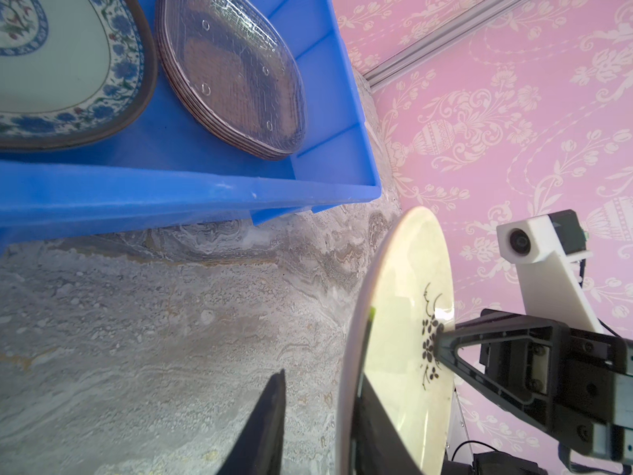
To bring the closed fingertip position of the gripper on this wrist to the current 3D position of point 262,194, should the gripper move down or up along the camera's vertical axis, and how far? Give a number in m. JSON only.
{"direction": "up", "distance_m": 0.068}

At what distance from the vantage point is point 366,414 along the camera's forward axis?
0.073 metres

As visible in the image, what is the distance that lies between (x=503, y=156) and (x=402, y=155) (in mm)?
230

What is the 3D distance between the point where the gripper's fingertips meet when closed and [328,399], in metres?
0.219

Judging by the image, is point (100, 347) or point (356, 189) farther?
point (356, 189)

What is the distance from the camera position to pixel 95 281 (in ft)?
0.489

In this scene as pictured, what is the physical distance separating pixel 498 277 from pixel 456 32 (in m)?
0.544

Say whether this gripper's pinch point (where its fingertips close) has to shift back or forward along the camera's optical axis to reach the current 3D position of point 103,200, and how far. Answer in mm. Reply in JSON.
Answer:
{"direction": "back", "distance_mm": 21}

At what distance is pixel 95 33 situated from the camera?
15.4 centimetres

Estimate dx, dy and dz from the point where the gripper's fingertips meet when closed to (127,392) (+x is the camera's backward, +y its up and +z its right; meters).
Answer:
(-0.054, -0.032, -0.106)

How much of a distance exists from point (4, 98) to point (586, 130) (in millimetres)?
806

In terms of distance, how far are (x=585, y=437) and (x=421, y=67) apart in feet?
2.435

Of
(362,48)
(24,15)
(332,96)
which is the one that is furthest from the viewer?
(362,48)

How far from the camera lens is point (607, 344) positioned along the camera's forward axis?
161 millimetres

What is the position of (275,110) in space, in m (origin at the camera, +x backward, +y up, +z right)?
(-0.270, 0.121, -0.041)

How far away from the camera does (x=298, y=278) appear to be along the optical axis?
0.944 feet

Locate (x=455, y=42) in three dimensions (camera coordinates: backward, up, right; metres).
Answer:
(-0.627, 0.437, 0.334)

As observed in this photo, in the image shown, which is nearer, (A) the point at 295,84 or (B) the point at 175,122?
(B) the point at 175,122

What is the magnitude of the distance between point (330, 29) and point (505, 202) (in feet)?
1.804

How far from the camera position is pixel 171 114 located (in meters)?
0.202

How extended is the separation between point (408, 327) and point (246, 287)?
0.135 meters

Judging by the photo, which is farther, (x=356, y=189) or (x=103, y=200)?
(x=356, y=189)

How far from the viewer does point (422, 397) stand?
0.552 ft

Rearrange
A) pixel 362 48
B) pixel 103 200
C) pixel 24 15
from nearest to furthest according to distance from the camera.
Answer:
pixel 103 200, pixel 24 15, pixel 362 48

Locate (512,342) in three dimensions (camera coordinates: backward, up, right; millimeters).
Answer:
(-195, -72, 144)

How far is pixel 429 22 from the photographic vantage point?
594 mm

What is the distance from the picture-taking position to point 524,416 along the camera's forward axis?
6.79 inches
